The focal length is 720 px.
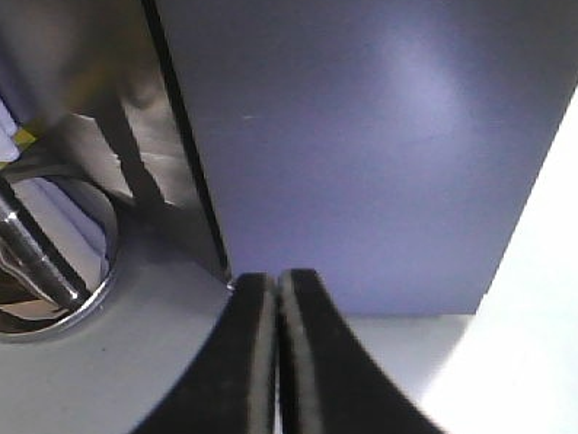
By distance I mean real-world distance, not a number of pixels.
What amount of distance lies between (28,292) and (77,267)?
0.09 m

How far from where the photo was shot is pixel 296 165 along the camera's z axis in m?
0.76

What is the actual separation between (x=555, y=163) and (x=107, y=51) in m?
0.86

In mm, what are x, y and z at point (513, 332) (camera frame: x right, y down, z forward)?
(343, 176, 1147)

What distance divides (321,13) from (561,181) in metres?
0.82

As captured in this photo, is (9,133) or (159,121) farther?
(9,133)

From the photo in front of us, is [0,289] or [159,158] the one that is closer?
[159,158]

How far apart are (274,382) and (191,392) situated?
0.01 meters

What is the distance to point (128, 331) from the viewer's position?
3.949ft

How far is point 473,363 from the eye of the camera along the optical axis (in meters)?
1.13

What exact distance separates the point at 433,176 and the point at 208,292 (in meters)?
0.55

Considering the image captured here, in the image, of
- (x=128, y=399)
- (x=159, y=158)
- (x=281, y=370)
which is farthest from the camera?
(x=128, y=399)

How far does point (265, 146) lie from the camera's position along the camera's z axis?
2.546ft

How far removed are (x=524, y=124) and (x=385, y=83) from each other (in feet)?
0.46

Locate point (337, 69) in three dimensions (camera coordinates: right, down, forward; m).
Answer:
(0.041, -0.127, 0.610)

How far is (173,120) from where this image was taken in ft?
2.33

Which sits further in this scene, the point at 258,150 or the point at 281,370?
the point at 258,150

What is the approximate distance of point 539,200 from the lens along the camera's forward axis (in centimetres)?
123.3

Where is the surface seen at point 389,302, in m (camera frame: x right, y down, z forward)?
(0.158, 0.134, 1.171)

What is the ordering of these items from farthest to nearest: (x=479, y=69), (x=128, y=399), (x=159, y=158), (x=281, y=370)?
1. (x=128, y=399)
2. (x=159, y=158)
3. (x=479, y=69)
4. (x=281, y=370)

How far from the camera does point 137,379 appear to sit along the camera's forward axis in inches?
46.03

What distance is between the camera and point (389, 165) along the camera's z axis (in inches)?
30.65

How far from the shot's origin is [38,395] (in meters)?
1.17
